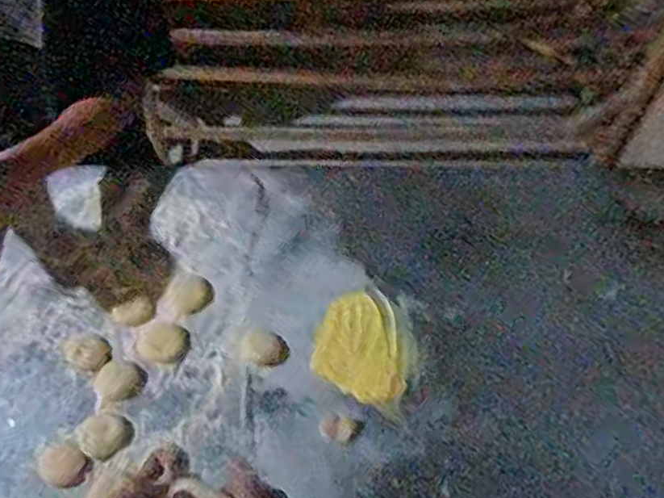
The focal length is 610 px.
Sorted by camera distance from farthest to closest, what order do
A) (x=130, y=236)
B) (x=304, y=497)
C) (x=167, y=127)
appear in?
(x=167, y=127) → (x=130, y=236) → (x=304, y=497)

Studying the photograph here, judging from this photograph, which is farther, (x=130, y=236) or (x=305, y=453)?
(x=130, y=236)

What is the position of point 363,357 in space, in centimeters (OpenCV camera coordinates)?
(3.5, 12.7, 72.2)

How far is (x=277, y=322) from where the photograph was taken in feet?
2.465

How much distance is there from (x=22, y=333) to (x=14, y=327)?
16mm

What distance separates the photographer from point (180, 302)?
762mm

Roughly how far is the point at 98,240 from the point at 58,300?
0.098 metres

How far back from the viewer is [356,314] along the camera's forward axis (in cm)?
75.1

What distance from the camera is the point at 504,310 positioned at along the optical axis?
2.538 ft

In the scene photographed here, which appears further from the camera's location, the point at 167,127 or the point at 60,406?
the point at 167,127

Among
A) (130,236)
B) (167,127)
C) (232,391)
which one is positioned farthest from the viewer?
(167,127)

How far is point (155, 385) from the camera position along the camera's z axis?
2.306 ft

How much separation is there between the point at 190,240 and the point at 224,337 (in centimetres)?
15.3

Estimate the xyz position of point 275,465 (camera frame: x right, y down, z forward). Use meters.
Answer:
(-0.062, 0.232, 0.656)

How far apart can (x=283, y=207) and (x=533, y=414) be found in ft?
1.369

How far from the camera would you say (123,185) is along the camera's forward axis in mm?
863

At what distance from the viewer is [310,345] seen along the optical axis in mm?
730

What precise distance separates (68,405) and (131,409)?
0.242ft

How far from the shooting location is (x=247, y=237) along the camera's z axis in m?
0.828

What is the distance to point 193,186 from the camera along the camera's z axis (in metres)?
0.867

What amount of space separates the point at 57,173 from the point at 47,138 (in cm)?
6.4

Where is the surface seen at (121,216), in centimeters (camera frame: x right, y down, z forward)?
(-29.9, -4.6, 83.6)
